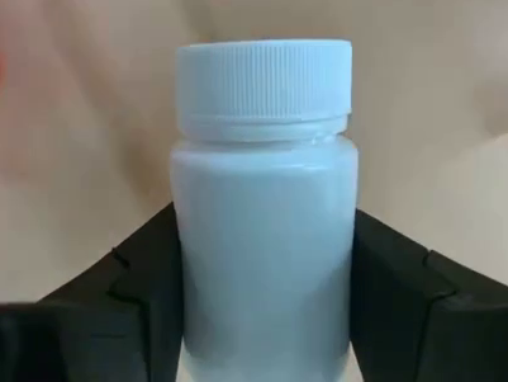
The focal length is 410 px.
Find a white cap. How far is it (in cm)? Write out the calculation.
Pixel: (262, 89)
Edge pixels: (176, 90), (350, 90)
Size in pixels = 350 - 176 = 174 px
Physical size ≈ 3.3 cm
Depth = focal length × physical size / size in pixels = 410 × 3.3 / 174 = 7.8 cm
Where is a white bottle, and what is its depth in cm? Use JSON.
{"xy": [265, 158], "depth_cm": 7.3}
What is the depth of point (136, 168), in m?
0.144
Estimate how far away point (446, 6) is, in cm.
14.3
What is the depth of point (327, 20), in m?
0.142
